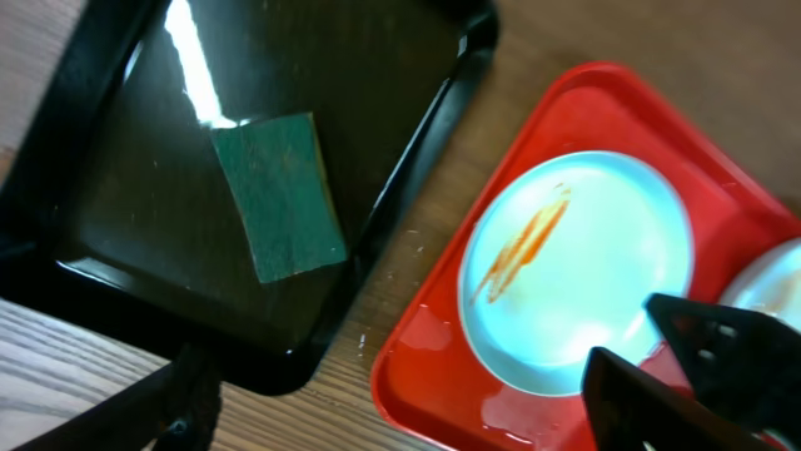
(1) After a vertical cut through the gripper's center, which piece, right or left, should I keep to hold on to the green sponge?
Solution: Left
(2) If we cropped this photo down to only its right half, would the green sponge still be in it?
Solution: No
